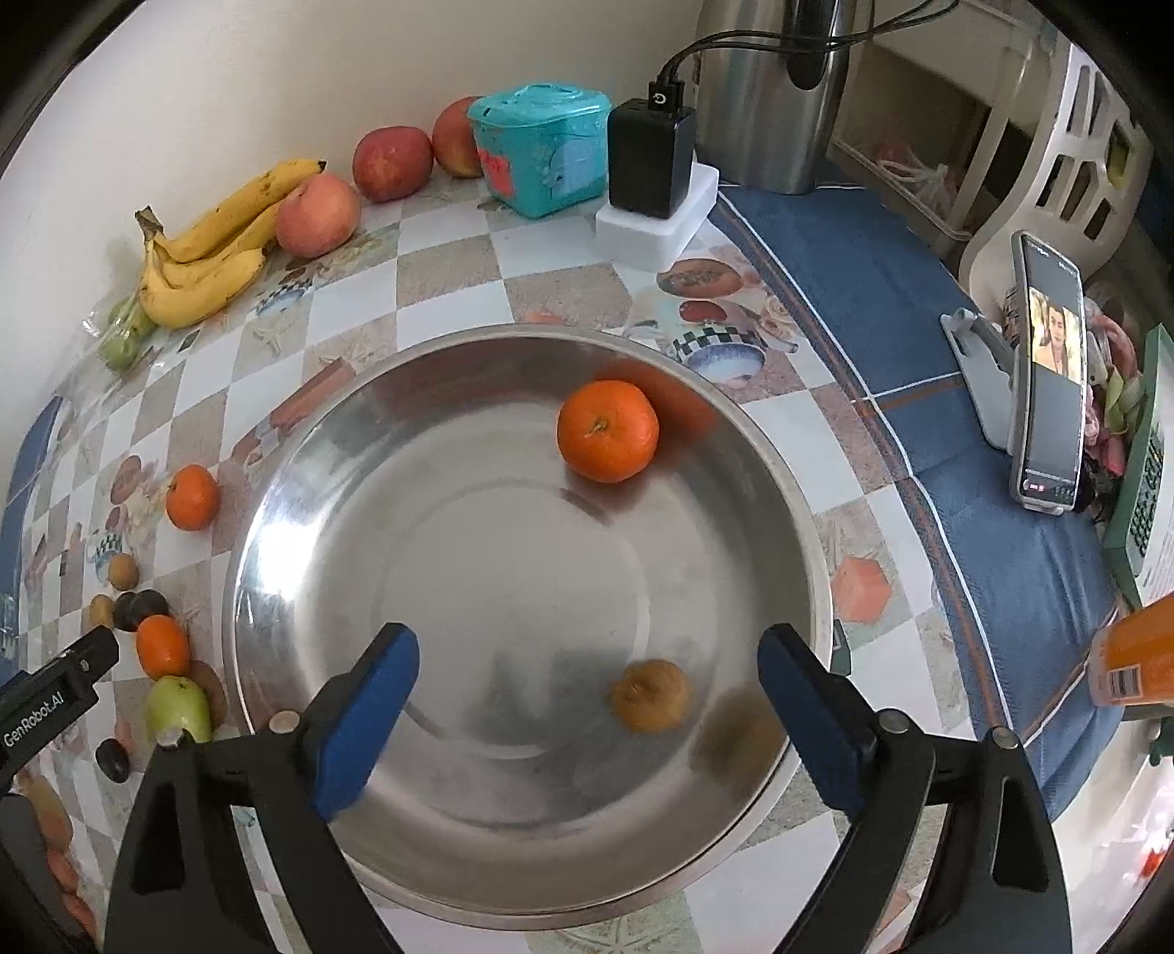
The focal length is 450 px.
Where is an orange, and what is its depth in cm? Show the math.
Position in the image: (609, 428)
Endpoints: (608, 380), (608, 482)
Apparent span = 482 − 380 = 102 px
Physical span ≈ 3.9 cm
Depth = focal length × physical span ÷ apparent span = 450 × 3.9 ÷ 102 = 17.2 cm
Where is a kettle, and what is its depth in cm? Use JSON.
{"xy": [739, 140], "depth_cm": 26.2}
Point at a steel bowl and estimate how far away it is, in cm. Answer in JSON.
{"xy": [425, 501], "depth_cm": 19.0}
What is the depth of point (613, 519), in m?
0.184
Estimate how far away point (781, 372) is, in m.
0.209
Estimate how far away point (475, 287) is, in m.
0.240
